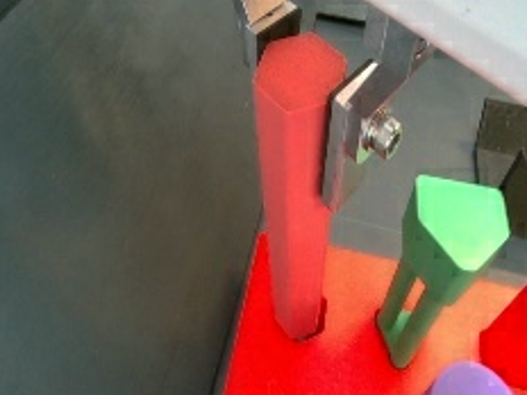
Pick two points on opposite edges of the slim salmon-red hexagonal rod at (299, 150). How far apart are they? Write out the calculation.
Physical size ≈ 14.6 cm
Edge pixels: (299, 37), (299, 337)
Apparent size = 337 - 37 = 300 px
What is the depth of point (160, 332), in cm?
24.1
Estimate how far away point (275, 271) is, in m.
0.19
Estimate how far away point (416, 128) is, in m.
0.40
